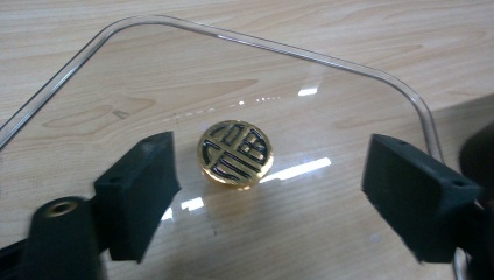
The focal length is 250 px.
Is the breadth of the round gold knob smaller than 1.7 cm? No
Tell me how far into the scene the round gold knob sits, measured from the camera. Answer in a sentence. The camera depth at the round gold knob is 11.0 cm.
